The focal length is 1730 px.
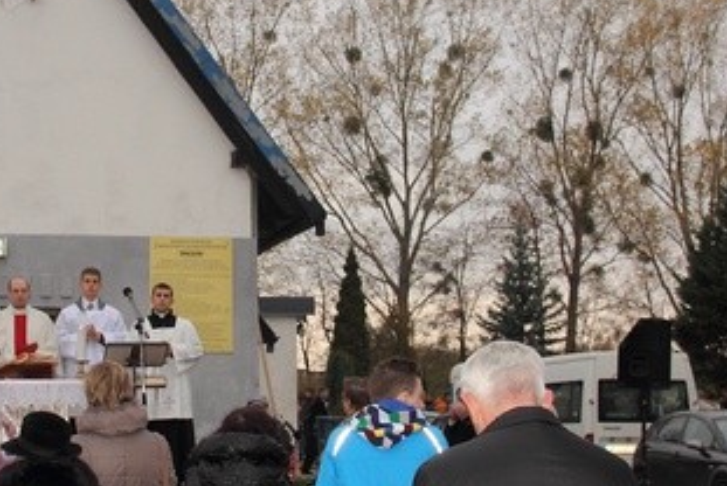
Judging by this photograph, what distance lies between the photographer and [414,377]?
7746 mm

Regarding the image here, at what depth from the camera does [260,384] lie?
1838cm

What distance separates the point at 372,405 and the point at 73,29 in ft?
37.2

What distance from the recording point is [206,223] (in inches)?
712

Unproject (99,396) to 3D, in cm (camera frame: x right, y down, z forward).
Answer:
(-129, 75, 838)

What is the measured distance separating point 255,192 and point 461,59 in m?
36.8

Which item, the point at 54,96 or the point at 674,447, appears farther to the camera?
the point at 674,447

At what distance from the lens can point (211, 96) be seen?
59.4 ft

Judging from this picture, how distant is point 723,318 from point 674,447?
2994 cm

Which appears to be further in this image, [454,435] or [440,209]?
[440,209]

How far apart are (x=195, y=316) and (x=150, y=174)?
62.0 inches

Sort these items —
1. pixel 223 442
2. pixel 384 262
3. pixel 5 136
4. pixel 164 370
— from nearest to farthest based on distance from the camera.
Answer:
pixel 223 442, pixel 164 370, pixel 5 136, pixel 384 262

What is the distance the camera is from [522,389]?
513 centimetres

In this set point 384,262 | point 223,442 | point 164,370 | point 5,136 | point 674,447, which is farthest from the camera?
point 384,262

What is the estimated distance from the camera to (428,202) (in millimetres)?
54451

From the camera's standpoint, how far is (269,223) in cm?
2008

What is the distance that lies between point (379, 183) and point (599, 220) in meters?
7.66

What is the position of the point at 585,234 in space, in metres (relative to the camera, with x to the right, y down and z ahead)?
(7.09, -0.26, 56.69)

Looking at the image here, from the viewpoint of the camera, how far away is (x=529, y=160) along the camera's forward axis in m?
56.7

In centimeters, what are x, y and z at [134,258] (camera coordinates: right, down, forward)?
(-238, 16, 1787)

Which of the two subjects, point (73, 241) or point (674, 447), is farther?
point (674, 447)

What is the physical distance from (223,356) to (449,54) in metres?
37.5

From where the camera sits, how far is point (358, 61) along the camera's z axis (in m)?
53.9
